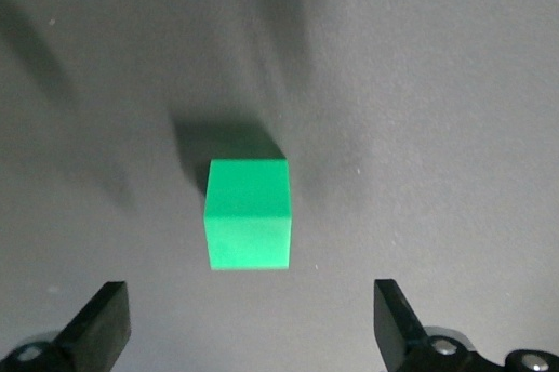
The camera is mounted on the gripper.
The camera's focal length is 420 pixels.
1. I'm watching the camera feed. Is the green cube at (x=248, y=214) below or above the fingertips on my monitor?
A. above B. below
A
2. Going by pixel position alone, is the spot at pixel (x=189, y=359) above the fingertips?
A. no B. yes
A
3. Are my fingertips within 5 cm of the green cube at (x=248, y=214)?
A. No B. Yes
B
